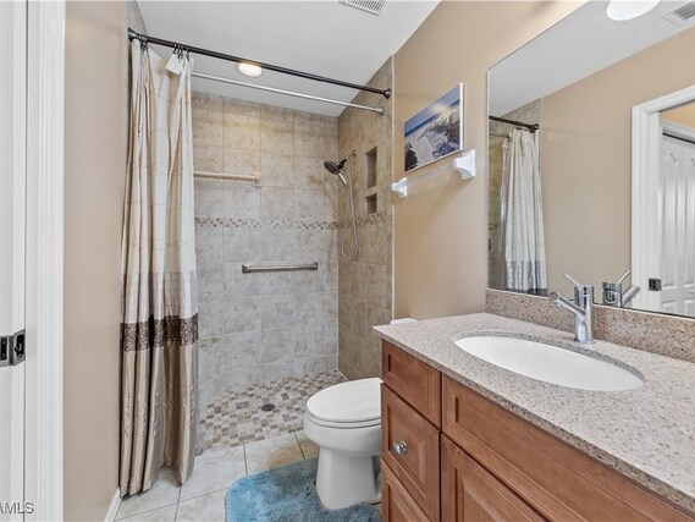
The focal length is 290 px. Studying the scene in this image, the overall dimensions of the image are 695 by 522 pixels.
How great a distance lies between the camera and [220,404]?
2213 mm

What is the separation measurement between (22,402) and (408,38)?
2.24 meters

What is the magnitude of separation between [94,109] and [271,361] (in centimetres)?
211

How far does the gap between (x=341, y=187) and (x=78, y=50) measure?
6.46ft

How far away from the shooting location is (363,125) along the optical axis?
225 centimetres

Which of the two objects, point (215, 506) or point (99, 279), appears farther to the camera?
point (215, 506)

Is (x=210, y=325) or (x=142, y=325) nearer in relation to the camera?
(x=142, y=325)

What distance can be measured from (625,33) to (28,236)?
167 cm

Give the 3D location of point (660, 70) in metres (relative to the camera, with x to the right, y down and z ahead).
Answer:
(0.82, -0.50, 0.79)

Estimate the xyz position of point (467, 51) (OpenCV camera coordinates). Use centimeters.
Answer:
(54, -94, 134)

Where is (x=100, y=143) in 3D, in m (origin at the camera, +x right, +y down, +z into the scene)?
(-0.93, -0.44, 1.07)

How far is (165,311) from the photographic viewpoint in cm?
145

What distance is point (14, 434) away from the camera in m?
0.64

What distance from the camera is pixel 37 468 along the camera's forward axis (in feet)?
2.28

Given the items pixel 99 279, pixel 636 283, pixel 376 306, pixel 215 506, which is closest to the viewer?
pixel 636 283

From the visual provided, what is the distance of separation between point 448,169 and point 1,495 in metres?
1.77

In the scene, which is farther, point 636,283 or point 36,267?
point 636,283

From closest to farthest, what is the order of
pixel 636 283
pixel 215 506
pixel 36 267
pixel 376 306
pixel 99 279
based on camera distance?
1. pixel 36 267
2. pixel 636 283
3. pixel 99 279
4. pixel 215 506
5. pixel 376 306

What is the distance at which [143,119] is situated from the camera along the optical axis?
1397mm

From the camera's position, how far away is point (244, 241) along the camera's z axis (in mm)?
2431

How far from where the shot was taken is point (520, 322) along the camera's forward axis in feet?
3.61

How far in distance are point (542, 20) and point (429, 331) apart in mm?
1153

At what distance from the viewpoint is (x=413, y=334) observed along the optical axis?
931 mm
